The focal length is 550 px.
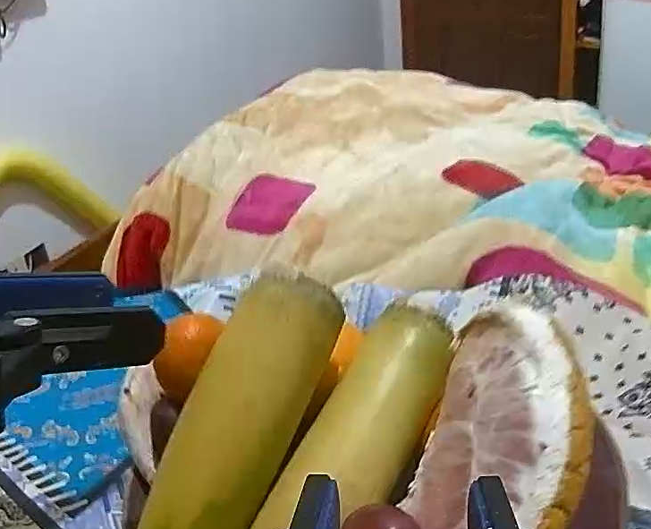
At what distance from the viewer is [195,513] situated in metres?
0.15

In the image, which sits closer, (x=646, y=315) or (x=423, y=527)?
(x=423, y=527)

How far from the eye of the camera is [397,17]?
101.55 inches

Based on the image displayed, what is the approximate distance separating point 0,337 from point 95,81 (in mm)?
1441

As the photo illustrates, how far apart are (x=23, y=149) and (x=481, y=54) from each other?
2.04 m

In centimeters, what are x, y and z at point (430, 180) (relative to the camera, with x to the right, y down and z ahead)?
(10.6, -8.8, 56.0)

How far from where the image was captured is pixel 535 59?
229.6cm

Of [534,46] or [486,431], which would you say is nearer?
[486,431]

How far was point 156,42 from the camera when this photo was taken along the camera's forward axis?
59.05 inches

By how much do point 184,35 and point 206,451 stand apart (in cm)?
168.2

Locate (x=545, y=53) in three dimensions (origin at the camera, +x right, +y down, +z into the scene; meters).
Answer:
(0.953, -0.997, 2.251)

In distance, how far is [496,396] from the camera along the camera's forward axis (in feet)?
0.48

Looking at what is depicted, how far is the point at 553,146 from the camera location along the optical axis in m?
0.70

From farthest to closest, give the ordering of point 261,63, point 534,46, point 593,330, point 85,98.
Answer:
point 534,46, point 261,63, point 85,98, point 593,330

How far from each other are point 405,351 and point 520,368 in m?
0.05

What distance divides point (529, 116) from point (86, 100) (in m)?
1.11

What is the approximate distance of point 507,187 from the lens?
0.58m

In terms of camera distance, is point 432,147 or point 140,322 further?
point 432,147

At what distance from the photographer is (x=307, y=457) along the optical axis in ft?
0.54

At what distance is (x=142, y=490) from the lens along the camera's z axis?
199mm

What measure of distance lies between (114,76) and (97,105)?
98 millimetres

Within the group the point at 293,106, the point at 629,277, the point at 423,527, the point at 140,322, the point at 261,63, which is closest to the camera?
the point at 423,527

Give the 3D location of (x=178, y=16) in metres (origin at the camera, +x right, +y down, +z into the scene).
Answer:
(-0.465, -0.774, 1.551)
